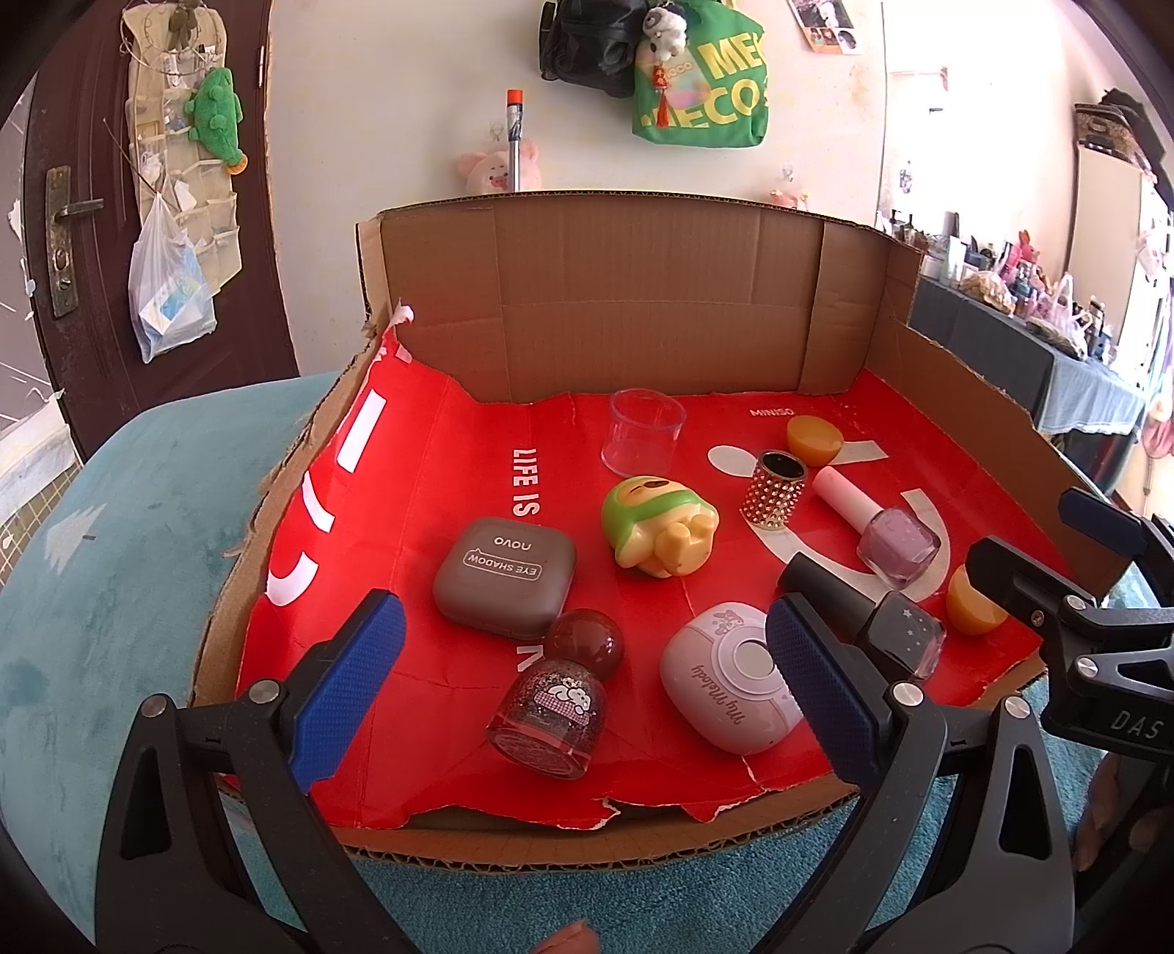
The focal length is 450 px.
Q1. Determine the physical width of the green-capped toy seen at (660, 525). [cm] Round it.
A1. 4 cm

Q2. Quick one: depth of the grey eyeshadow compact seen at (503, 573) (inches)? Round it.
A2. 6 in

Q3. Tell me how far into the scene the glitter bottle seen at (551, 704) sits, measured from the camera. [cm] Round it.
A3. 11 cm

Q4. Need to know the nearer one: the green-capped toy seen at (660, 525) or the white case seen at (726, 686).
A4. the white case

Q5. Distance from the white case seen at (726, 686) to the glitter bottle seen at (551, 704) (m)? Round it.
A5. 0.05 m

